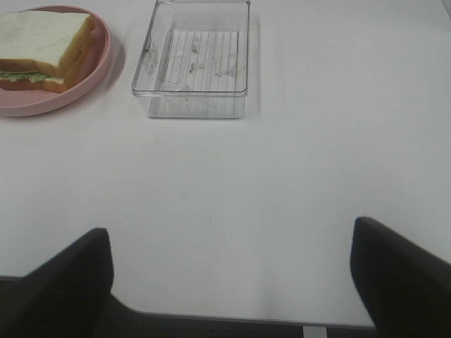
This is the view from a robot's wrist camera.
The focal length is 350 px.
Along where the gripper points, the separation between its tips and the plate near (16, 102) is 35 cm.
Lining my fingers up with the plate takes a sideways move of 26 cm left.
